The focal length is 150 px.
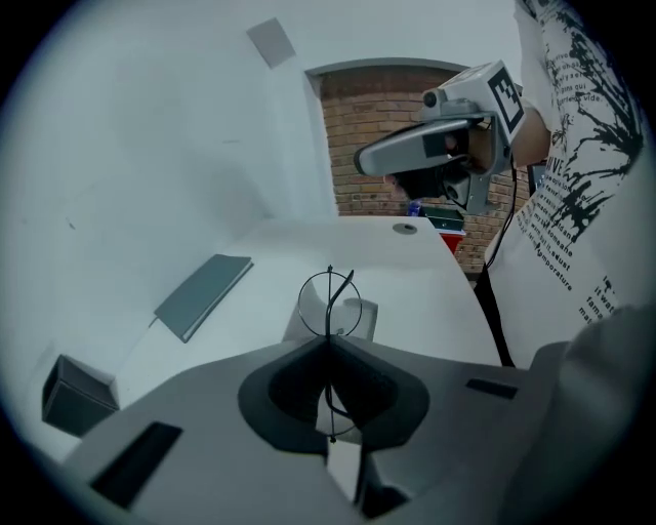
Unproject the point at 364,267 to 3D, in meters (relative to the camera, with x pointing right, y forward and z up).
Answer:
(0.072, 0.300, -0.014)

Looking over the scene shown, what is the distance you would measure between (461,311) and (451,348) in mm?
69

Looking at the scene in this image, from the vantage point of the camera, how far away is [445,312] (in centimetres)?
19.2

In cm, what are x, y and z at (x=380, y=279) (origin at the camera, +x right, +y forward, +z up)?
(9.5, 26.8, -3.5)

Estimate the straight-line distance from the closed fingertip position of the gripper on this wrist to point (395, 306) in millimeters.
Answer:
145

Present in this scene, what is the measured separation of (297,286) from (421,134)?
0.898ft

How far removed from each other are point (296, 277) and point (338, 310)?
113 mm

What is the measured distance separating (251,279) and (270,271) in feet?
0.14

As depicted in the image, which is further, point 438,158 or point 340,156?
point 340,156

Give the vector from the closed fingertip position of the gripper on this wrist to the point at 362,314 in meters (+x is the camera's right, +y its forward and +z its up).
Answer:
(0.043, 0.109, -0.027)

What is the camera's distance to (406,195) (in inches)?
6.75

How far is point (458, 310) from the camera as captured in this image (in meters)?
0.19

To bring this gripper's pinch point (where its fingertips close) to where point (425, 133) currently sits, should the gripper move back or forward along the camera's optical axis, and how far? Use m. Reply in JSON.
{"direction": "back", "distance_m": 0.019}

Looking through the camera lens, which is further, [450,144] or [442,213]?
[442,213]

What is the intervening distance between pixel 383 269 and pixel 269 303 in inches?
8.68

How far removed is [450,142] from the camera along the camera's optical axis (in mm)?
92

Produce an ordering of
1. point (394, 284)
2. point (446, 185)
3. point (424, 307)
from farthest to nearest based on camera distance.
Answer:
point (394, 284), point (424, 307), point (446, 185)

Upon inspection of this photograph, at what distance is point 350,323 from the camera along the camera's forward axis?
0.692ft

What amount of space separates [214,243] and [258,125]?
0.51 m

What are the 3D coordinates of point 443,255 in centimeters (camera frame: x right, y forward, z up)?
(25.4, 29.4, 0.9)

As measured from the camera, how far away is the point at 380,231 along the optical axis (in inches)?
15.99

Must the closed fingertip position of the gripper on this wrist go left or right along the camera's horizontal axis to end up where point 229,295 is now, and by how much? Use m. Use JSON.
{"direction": "left", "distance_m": 0.209}

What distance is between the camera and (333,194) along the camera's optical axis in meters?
1.00

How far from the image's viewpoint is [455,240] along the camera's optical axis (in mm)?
756

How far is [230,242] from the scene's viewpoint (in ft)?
1.50

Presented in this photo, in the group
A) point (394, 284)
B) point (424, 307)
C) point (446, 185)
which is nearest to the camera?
point (446, 185)

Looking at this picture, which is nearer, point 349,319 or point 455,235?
point 349,319
